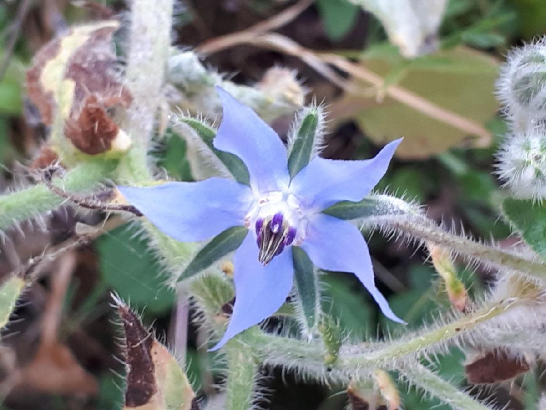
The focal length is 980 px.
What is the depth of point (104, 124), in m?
0.094
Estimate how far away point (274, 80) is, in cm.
11.2
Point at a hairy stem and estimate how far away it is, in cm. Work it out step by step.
Position in the image: (369, 350)
Edge pixels: (265, 361), (520, 300)
Size in pixels = √((520 − 265)² + (361 − 300)²) = 262 px
Real size ≈ 2.3 cm
Depth = focal length × real size / size in pixels = 980 × 2.3 / 262 = 8.6 cm
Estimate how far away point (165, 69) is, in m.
0.102
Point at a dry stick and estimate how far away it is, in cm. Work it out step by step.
Position in the image: (359, 74)
Edge pixels: (224, 38), (490, 133)
Size in pixels = √((490 − 224)² + (133 − 38)²) = 282 px
Real size ≈ 3.4 cm
Depth = focal length × real size / size in pixels = 980 × 3.4 / 282 = 11.8 cm
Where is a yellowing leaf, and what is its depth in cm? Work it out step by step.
Position in the image: (432, 103)
Edge pixels: (333, 110), (492, 88)
Size in pixels = √((492 − 333)² + (110 − 88)²) = 161 px
Real size ≈ 1.9 cm
Depth = focal length × real size / size in pixels = 980 × 1.9 / 161 = 11.6 cm
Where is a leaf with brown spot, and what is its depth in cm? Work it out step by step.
Position in the image: (80, 89)
Edge pixels: (76, 27), (85, 153)
Size in pixels = √((85 − 76)² + (153 − 27)²) = 126 px
Real size ≈ 1.3 cm
Depth = focal length × real size / size in pixels = 980 × 1.3 / 126 = 10.1 cm
